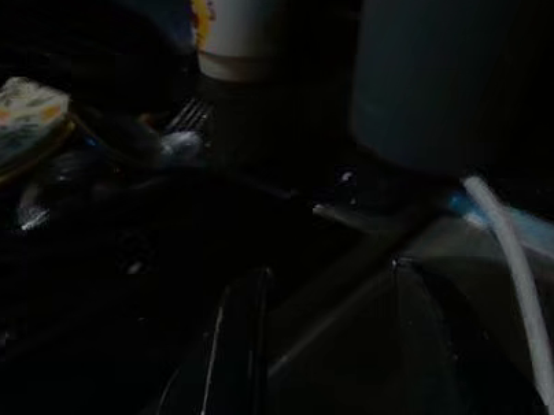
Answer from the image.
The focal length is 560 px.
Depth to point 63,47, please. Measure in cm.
23.1
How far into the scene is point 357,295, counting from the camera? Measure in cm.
28.0
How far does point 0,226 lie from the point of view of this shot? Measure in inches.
9.6
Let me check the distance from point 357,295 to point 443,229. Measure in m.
0.088
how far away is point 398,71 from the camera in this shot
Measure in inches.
12.8
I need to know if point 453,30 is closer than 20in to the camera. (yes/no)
Yes
